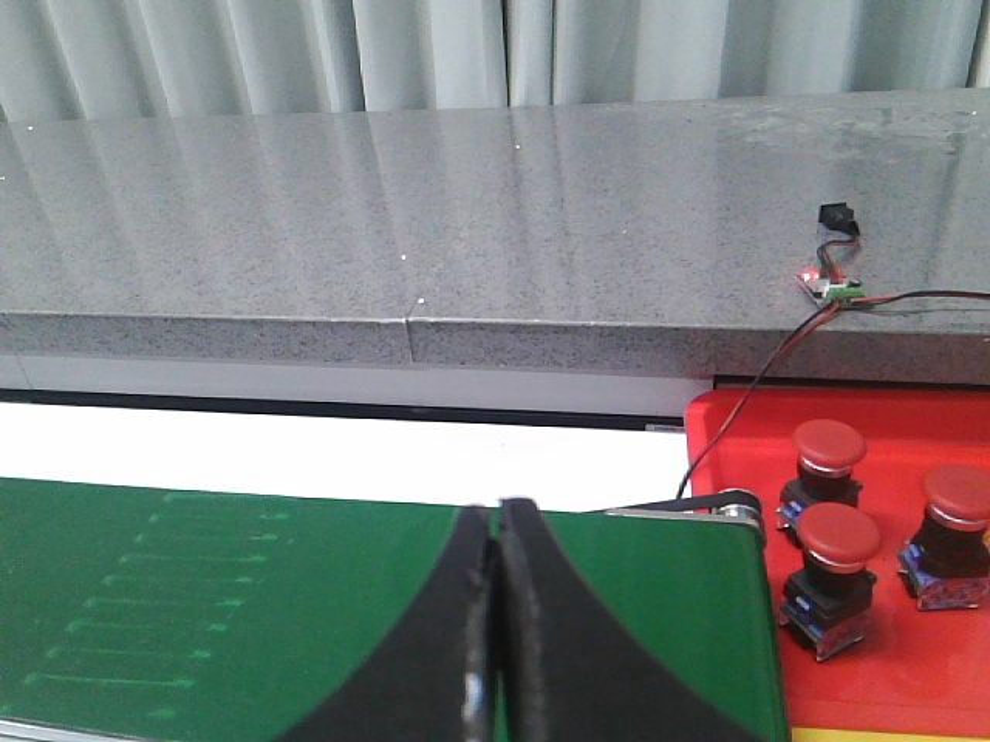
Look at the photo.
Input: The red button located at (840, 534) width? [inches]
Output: approximately 1.4 in
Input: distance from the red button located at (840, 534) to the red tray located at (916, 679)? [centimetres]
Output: approximately 8.8 cm
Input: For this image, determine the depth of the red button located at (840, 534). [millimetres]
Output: approximately 366 mm
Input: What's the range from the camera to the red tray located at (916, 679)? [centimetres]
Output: approximately 37.9 cm
